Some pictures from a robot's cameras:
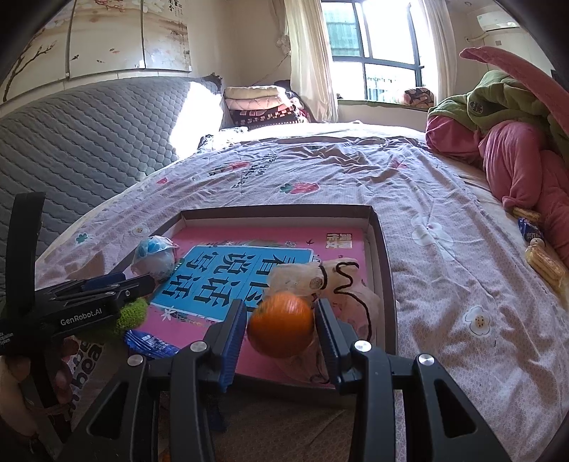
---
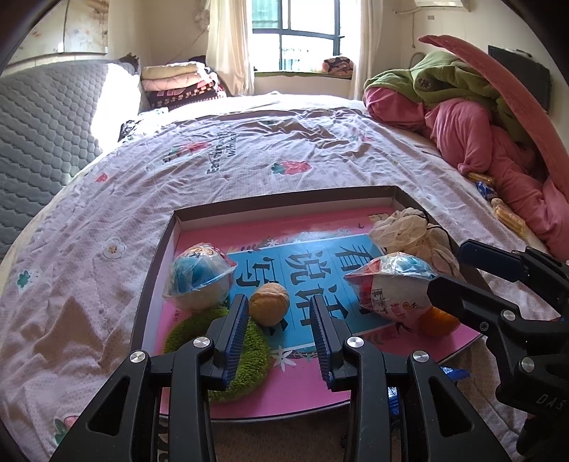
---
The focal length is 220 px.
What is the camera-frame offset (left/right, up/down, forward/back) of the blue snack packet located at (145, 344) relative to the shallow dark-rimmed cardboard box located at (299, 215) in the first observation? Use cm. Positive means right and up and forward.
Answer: [-10.8, -10.4, -18.6]
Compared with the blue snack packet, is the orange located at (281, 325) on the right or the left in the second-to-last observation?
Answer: right
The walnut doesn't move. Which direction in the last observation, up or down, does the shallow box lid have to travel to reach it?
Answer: down
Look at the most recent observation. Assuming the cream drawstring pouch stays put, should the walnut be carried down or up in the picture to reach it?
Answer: up
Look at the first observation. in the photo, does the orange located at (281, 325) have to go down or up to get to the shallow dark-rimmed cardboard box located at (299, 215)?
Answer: up
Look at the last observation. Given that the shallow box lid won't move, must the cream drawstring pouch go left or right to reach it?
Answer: left
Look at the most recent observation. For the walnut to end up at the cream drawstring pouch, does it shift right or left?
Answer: right
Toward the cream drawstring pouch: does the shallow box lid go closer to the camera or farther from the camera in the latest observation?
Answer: closer
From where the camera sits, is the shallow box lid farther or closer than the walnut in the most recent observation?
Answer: farther
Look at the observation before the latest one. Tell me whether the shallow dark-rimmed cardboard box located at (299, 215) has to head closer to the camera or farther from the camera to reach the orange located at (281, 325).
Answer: closer
